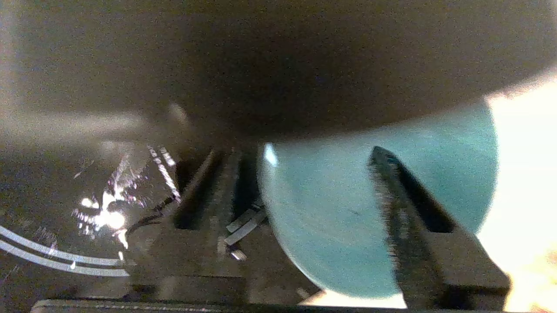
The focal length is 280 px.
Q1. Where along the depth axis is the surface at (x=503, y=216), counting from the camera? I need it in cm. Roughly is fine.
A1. 22

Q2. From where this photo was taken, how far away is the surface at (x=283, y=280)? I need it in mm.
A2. 189

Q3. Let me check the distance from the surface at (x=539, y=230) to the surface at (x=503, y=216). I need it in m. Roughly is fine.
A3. 0.03

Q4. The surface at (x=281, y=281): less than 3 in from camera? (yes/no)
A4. No.

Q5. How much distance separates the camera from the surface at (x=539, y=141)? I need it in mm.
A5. 218

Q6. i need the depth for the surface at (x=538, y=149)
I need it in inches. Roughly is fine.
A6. 9

